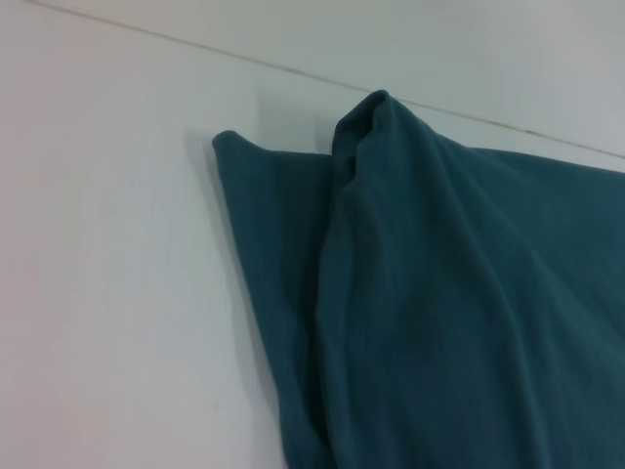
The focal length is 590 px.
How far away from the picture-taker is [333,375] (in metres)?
0.205

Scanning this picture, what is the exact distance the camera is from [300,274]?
0.784 ft

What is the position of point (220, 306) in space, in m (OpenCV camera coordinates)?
(-0.032, 0.026, 0.225)

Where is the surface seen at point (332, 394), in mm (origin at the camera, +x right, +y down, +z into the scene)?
(9, 53, 202)

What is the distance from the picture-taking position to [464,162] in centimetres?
31.8

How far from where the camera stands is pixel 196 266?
23.0 cm

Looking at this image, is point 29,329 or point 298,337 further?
point 298,337

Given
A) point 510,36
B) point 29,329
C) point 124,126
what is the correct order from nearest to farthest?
point 29,329 < point 124,126 < point 510,36

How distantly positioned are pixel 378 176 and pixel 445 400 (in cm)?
9.4

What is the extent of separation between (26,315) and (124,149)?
0.269 ft

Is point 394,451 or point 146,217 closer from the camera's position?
point 394,451

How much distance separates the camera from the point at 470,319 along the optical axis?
0.239 metres

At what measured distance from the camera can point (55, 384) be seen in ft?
0.607

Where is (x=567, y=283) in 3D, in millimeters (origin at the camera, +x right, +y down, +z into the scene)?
(138, 24, 317)

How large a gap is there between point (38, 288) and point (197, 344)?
0.184ft

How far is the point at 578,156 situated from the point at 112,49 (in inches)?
11.95

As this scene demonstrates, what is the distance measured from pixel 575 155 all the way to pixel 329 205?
22.5 cm

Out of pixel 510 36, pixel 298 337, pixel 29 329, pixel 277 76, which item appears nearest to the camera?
pixel 29 329

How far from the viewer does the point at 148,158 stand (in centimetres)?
24.9

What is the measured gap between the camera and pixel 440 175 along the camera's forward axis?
0.261m

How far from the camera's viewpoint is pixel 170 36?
29.6 centimetres

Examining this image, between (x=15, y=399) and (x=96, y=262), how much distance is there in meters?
0.054

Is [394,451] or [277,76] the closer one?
[394,451]
